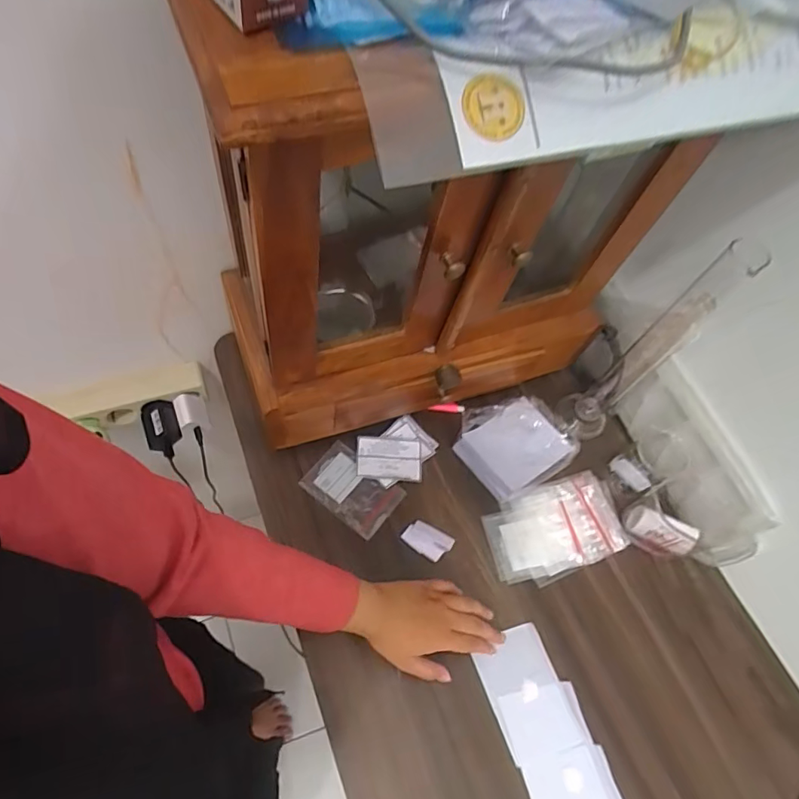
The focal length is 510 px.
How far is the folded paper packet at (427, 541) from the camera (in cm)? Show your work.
Endpoints: (406, 527), (447, 553)
Physical size ~ 5.2 cm
Size in the image = sqrt((447 - 406)**2 + (553 - 527)**2) = 49 px
Distance = focal length * physical size / size in the image = 510 * 5.2 / 49 = 54.1 cm
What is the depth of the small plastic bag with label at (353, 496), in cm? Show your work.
Endpoints: (318, 460), (388, 518)
Physical size ~ 10.2 cm
Size in the image = sqrt((388 - 318)**2 + (518 - 460)**2) = 91 px
Distance = focal length * physical size / size in the image = 510 * 10.2 / 91 = 57.2 cm
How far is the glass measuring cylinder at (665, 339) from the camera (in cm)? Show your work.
Endpoints: (568, 432), (757, 243)
Physical size ~ 26.7 cm
Size in the image = sqrt((757 - 568)**2 + (432 - 243)**2) = 267 px
Distance = focal length * physical size / size in the image = 510 * 26.7 / 267 = 51.0 cm
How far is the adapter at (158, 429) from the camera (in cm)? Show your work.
Endpoints: (153, 400), (170, 458)
Physical size ~ 8.0 cm
Size in the image = sqrt((170 - 153)**2 + (458 - 400)**2) = 60 px
Distance = focal length * physical size / size in the image = 510 * 8.0 / 60 = 68.0 cm
